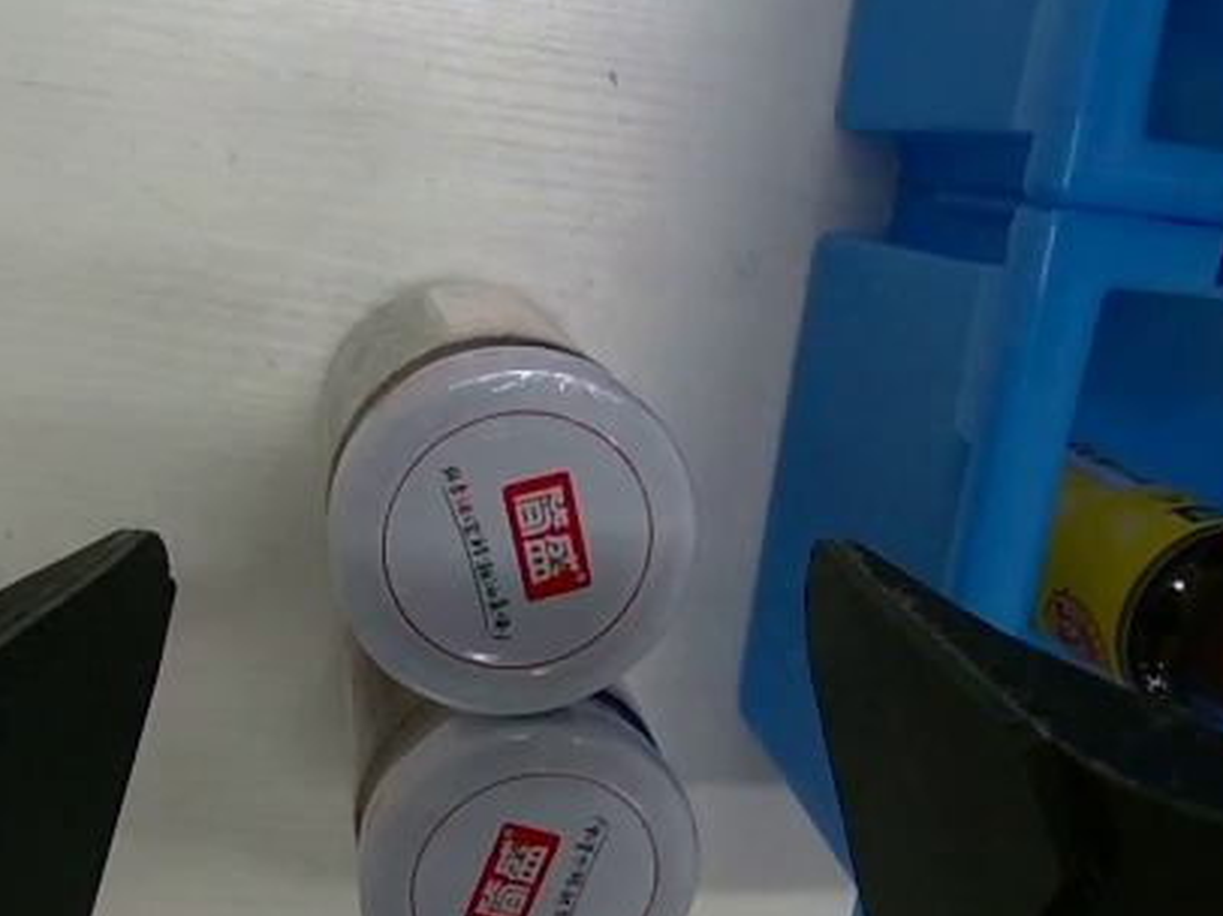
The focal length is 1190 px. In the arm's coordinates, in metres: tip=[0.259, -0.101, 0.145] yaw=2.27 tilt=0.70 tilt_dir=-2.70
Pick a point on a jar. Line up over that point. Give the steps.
Jar: pixel (507, 507)
Going straight down, the gripper lands at: (439, 487)
Error right in the picture ~ 0.010 m
Error up in the picture ~ -0.003 m
Picture right, in the arm's axes = (cos(yaw), sin(yaw)) = (cos(2.27), sin(2.27)) = (-0.644, 0.765)
Picture up, in the arm's axes = (-sin(yaw), cos(yaw)) = (-0.765, -0.644)
Move = error right * picture right + error up * picture up = 0.010 * (-0.644, 0.765) + (-0.003) * (-0.765, -0.644) = (-0.004, 0.010) m
Target = tip + move = (0.259, -0.101) + (-0.004, 0.010) = (0.255, -0.091) m
Length of the move = sqrt((-0.004)**2 + 0.010**2) = 0.011 m
Lined up before the move (within 0.02 m)? 0.011 < 0.02, so yes
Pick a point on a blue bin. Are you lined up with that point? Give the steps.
Blue bin: pixel (1082, 43)
Going straight down, the gripper lands at: (439, 487)
Error right in the picture ~ 0.092 m
Error up in the picture ~ 0.066 m
Picture right, in the arm's axes = (cos(yaw), sin(yaw)) = (cos(2.27), sin(2.27)) = (-0.644, 0.765)
Picture up, in the arm's axes = (-sin(yaw), cos(yaw)) = (-0.765, -0.644)
Move = error right * picture right + error up * picture up = 0.092 * (-0.644, 0.765) + 0.066 * (-0.765, -0.644) = (-0.110, 0.028) m
Target = tip + move = (0.259, -0.101) + (-0.110, 0.028) = (0.149, -0.073) m
Length of the move = sqrt((-0.110)**2 + 0.028**2) = 0.114 m
Lined up (within 0.02 m)? 0.114 >= 0.02, so no
